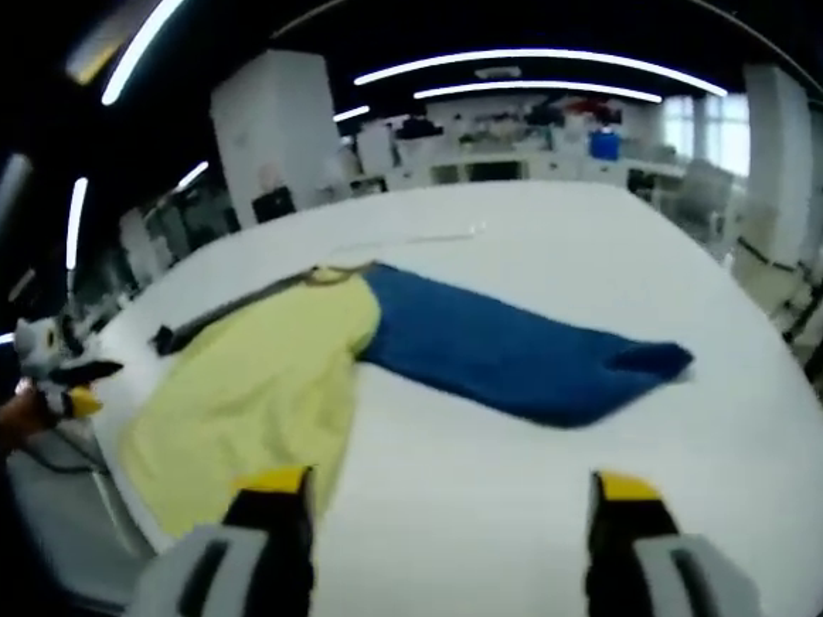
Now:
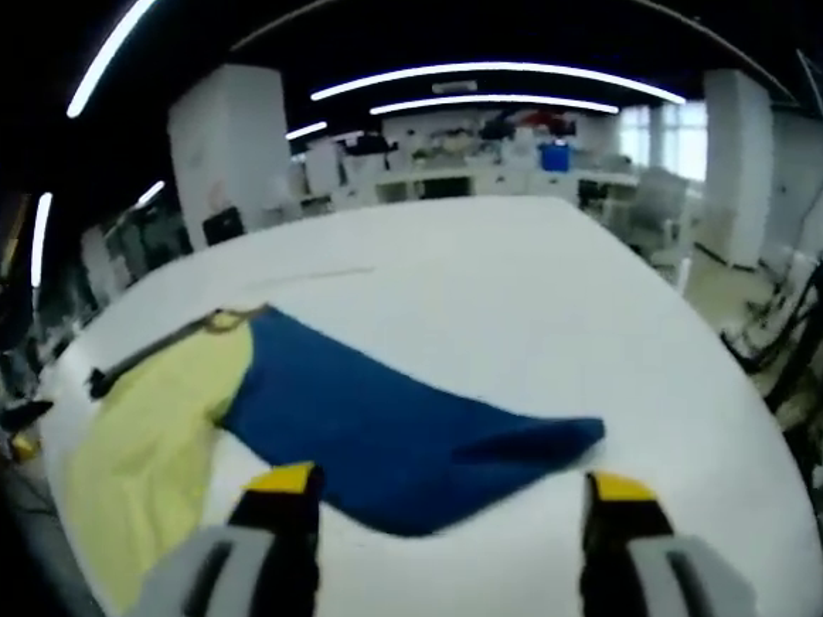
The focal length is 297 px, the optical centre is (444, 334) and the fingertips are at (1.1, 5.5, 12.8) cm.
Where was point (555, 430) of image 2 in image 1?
[665, 348]
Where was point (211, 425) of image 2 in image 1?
[352, 358]
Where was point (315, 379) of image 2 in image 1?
[454, 317]
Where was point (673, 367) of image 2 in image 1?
[730, 323]
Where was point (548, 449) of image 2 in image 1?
[662, 363]
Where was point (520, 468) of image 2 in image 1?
[646, 375]
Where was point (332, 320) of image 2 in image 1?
[450, 274]
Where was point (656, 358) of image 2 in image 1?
[718, 315]
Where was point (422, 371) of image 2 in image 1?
[546, 310]
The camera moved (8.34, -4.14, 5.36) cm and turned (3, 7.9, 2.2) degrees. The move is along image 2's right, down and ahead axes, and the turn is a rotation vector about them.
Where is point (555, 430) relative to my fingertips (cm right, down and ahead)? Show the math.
Same point in image 1: (665, 348)
Lens distortion: too large to triangulate
Depth by eye: about 15.7 cm
Right of the camera: about 6.4 cm
Down from the camera: about 5.6 cm
Offset = (right, down, depth) - fingertips = (6.4, 5.6, 15.7) - (1.1, 5.5, 12.8) = (5.3, 0.1, 2.9) cm
Between the fingers? no
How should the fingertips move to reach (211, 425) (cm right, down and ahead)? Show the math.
Same point in image 1: (352, 358)
Lens distortion: too large to triangulate
Depth by eye: about 19.4 cm
Right of the camera: about -20.6 cm
Down from the camera: about 8.0 cm
Offset = (right, down, depth) - fingertips = (-20.6, 8.0, 19.4) - (1.1, 5.5, 12.8) = (-21.7, 2.5, 6.6) cm
Between the fingers? no
